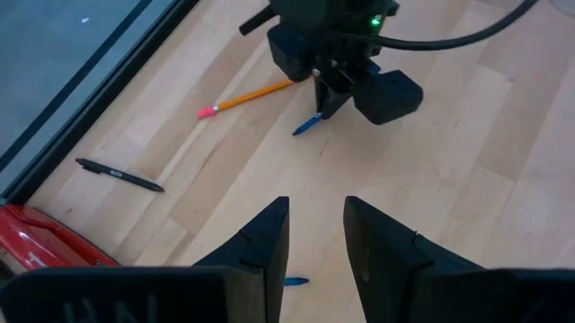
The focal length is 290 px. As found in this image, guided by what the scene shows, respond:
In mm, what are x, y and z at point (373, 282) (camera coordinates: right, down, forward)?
(23, 32, 78)

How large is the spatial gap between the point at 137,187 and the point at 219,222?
0.422 feet

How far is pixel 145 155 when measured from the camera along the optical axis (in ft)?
1.316

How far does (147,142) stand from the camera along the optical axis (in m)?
0.408

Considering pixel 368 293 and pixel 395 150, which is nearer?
pixel 368 293

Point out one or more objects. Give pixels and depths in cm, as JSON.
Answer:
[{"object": "black pen", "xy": [119, 175], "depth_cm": 39.0}, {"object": "yellow pencil", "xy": [247, 96], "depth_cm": 40.6}]

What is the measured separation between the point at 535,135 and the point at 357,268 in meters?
0.371

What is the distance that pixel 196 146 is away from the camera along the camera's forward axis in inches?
15.55

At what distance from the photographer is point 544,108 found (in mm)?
348

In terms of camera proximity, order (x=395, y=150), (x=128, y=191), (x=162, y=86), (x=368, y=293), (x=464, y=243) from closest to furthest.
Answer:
1. (x=368, y=293)
2. (x=464, y=243)
3. (x=395, y=150)
4. (x=128, y=191)
5. (x=162, y=86)

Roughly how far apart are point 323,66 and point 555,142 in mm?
288

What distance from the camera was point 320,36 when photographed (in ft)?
0.808

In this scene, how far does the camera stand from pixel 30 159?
1.321 feet

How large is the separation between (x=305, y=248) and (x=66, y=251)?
0.887ft

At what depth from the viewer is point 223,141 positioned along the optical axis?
0.392 meters

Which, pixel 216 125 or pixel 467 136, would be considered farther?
pixel 216 125

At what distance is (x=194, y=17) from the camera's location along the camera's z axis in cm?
47.5

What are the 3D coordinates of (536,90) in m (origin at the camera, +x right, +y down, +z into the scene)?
(0.306, -0.092, 0.357)
